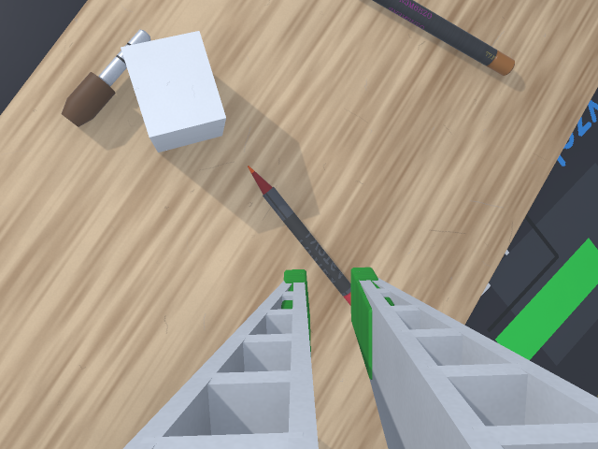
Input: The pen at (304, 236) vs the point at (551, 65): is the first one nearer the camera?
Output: yes
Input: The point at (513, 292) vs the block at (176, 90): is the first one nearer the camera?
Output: no
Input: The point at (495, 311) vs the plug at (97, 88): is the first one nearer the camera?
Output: no
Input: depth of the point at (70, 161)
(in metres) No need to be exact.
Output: 0.20 m
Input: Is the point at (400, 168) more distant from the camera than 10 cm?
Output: yes
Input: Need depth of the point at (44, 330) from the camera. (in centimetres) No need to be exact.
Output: 20 cm
